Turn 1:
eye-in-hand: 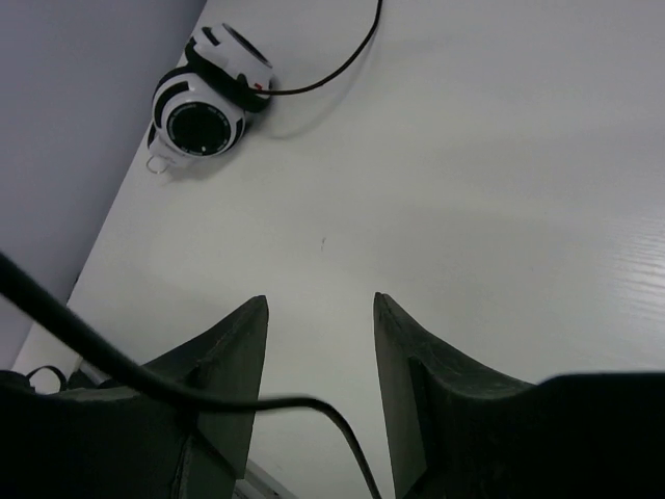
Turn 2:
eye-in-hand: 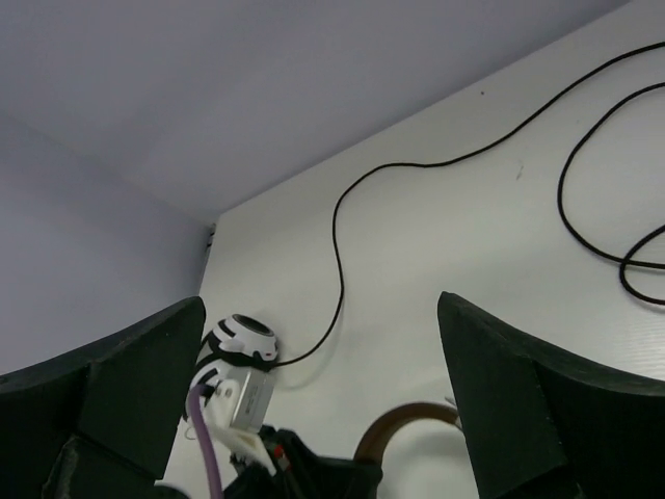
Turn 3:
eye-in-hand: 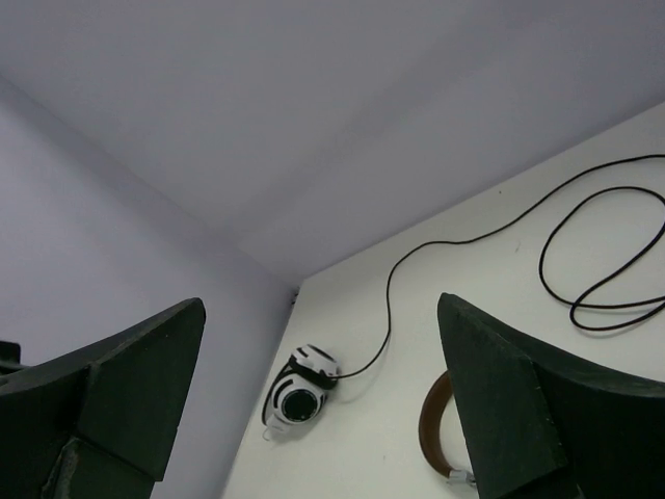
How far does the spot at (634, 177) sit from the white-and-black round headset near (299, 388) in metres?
0.615m
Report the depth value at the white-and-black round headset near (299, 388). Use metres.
0.728m
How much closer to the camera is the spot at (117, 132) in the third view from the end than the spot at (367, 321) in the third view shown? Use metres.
0.155m
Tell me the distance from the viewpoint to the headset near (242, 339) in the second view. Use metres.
0.540m
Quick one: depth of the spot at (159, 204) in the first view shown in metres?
0.542m
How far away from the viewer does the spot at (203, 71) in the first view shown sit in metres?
0.406m
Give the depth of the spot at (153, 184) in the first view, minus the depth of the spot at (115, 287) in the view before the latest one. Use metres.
-0.222m
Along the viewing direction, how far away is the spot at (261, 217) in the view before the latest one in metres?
0.806m
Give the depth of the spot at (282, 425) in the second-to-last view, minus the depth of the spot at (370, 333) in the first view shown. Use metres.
0.231m
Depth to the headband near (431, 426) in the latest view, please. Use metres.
0.551m
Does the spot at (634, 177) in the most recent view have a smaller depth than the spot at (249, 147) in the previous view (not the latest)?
Yes
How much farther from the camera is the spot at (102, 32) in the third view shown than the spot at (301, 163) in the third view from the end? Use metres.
0.374m
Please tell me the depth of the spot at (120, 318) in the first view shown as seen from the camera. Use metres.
0.508m
